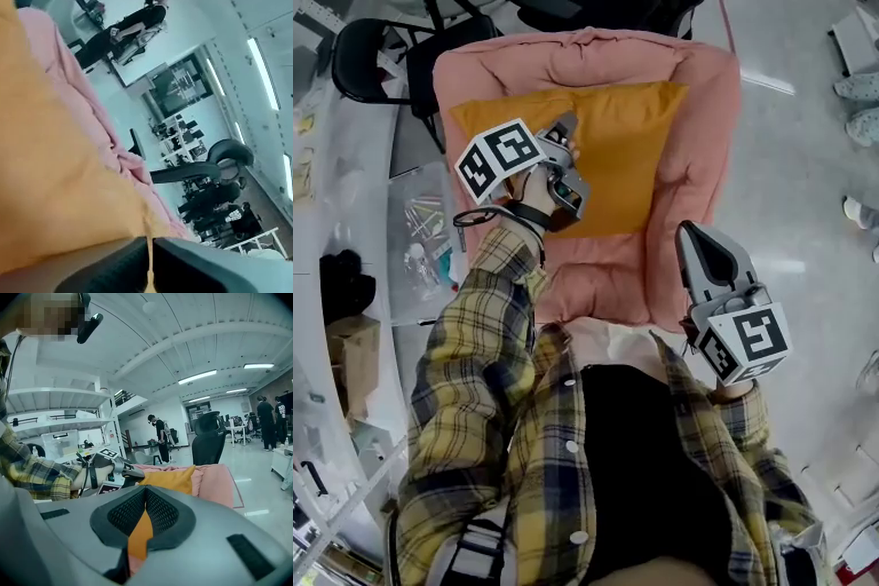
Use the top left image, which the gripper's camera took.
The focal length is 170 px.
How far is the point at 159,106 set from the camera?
4.72 metres

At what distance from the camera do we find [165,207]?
34.6cm

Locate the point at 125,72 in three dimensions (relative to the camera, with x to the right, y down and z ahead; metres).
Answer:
(-0.529, -1.868, 4.017)

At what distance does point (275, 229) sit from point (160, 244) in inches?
178.15

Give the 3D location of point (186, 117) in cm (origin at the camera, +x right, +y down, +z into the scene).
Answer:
(113.9, -83.6, 469.3)

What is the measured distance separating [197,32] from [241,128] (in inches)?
128.43

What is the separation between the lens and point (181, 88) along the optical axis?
14.836ft

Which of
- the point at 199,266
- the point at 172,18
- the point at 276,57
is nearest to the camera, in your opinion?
the point at 199,266

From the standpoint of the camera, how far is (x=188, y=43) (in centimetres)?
371.0

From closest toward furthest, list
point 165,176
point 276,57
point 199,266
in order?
1. point 199,266
2. point 165,176
3. point 276,57

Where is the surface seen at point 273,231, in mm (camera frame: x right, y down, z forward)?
(2958, 1945, 3003)

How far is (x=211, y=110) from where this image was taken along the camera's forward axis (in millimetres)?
4565

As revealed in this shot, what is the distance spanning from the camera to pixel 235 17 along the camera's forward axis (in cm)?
250.5

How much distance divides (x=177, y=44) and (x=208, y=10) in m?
1.16

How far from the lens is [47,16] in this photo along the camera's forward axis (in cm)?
20.5

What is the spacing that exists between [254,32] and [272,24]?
0.55 meters

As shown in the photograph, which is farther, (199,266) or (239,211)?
(239,211)

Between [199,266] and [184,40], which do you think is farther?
[184,40]

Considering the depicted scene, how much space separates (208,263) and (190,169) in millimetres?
435

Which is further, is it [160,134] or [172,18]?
[160,134]

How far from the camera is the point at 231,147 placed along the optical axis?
53.6 centimetres

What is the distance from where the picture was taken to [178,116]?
471.5cm

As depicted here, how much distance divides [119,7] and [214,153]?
4.35 metres
